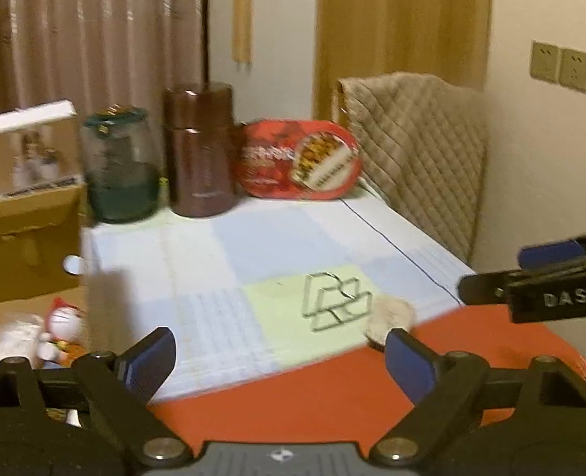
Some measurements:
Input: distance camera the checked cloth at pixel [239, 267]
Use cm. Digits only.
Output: 48.9
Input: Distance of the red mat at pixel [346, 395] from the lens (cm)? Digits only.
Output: 32.6
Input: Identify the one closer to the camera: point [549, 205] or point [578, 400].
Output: point [578, 400]
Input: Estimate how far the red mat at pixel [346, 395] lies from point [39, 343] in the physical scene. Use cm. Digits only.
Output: 28.6
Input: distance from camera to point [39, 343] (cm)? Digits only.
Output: 31.0
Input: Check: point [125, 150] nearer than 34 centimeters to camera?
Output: Nope.
